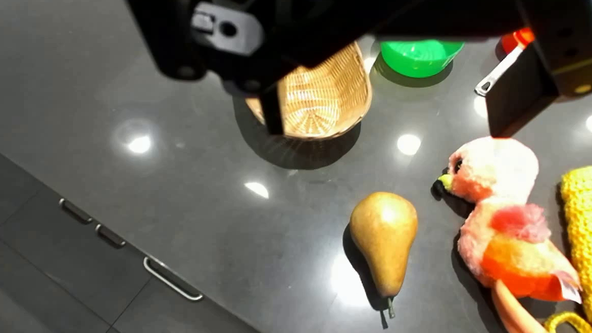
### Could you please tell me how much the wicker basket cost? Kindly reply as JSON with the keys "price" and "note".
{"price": null, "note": "The price can't be told from the photo."}

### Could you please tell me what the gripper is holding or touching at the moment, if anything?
The gripper doesn't appear to be holding anything.

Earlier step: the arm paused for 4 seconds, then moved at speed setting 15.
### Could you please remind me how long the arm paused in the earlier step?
The arm paused for 4 seconds.

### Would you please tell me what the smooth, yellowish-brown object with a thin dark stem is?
A pear

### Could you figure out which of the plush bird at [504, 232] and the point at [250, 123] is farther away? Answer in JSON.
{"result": "point at [250, 123]"}

